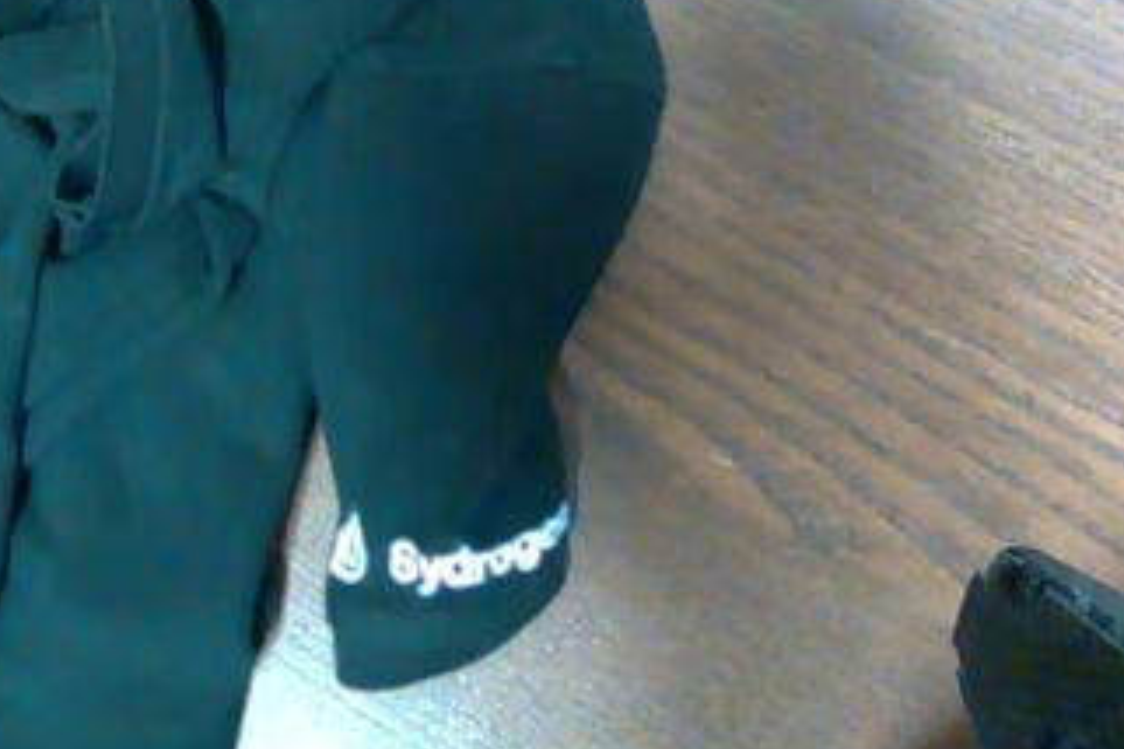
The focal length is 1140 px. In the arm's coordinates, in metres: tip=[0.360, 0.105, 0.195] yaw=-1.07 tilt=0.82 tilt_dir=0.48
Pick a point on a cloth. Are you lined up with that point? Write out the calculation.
Cloth: pixel (187, 183)
Where the gripper would land if lowered straight down: (414, 633)
Offset right in the image ≈ -0.060 m
Offset up in the image ≈ 0.111 m
Image right, in the arm's axes = (cos(yaw), sin(yaw)) = (cos(-1.07), sin(-1.07)) = (0.480, -0.877)
Image up, in the arm's axes = (-sin(yaw), cos(yaw)) = (0.877, 0.480)
Move = offset right * image right + offset up * image up = -0.060 * (0.480, -0.877) + 0.111 * (0.877, 0.480) = (0.069, 0.106) m
Target = tip + move = (0.360, 0.105) + (0.069, 0.106) = (0.429, 0.211) m
Distance to move = sqrt(0.069^2 + 0.106^2) = 0.126 m
Lined up (within 0.02 m)? 0.126 >= 0.02, so no
